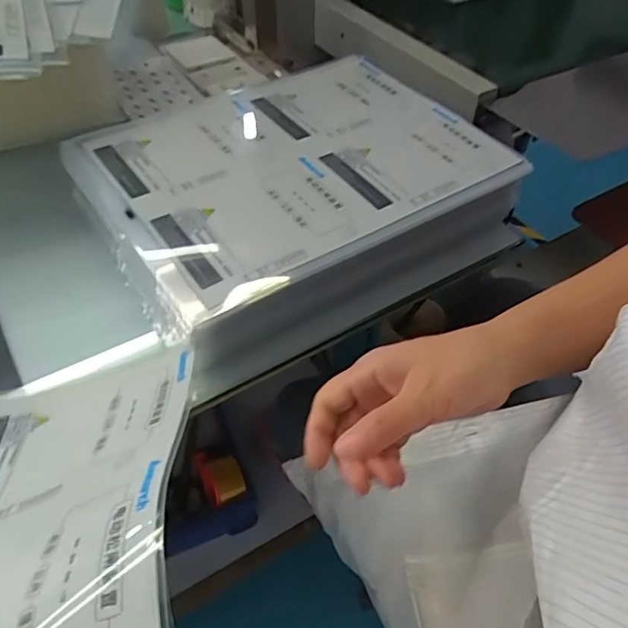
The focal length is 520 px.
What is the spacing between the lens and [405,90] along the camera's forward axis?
66.1 centimetres

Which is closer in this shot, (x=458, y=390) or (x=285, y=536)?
(x=458, y=390)

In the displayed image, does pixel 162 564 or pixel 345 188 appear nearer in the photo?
pixel 162 564

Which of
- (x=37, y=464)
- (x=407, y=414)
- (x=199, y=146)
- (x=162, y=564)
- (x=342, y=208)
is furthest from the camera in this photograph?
(x=199, y=146)

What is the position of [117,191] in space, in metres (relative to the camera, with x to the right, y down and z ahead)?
(-0.182, -0.112, 0.502)

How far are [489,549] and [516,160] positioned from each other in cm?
39.0

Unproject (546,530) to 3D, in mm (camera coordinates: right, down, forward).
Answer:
(106, 99, 231)

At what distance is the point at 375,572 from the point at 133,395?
26.2cm

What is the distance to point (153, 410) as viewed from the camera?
369 mm

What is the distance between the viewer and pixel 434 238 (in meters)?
0.551

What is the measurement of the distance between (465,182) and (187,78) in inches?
20.09

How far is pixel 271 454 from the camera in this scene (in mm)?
955

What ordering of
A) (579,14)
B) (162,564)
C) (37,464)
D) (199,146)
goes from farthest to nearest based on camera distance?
(579,14) → (199,146) → (37,464) → (162,564)

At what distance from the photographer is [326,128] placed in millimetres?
591

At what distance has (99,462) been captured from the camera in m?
0.335

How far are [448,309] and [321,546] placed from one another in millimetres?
574

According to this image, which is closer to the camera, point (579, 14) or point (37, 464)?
point (37, 464)

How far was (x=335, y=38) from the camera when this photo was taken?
977 millimetres

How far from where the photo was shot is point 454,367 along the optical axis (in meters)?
0.292

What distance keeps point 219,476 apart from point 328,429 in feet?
2.059

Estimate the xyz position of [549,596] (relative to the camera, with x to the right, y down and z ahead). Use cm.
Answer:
(9.3, 11.2, 19.7)

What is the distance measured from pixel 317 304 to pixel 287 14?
617 mm

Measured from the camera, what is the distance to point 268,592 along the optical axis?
38.36 inches
